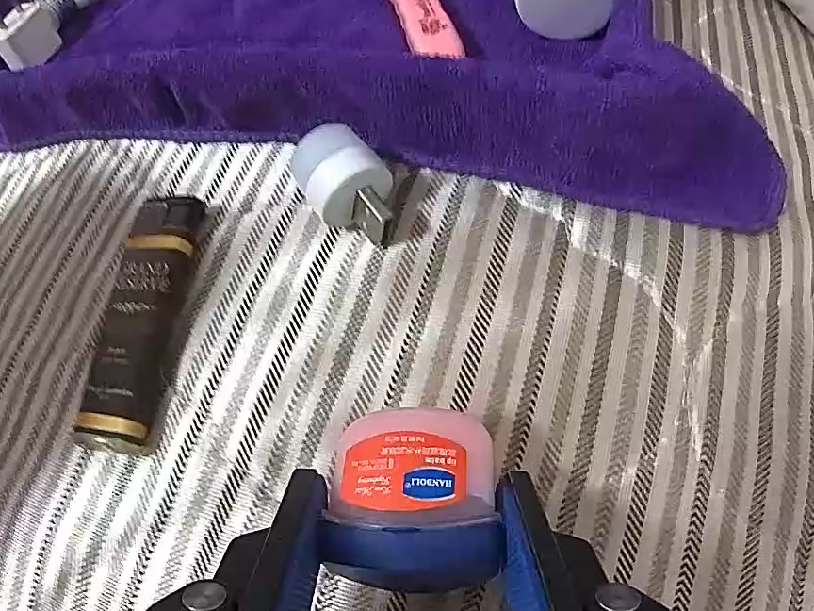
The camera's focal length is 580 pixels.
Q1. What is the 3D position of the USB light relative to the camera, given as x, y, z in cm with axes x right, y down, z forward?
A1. (-1.8, -4.1, 14.5)

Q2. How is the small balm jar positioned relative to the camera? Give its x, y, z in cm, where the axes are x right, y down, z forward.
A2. (0.1, 2.7, 10.7)

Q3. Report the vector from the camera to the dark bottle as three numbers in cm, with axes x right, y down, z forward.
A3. (-7.4, -0.2, 14.6)

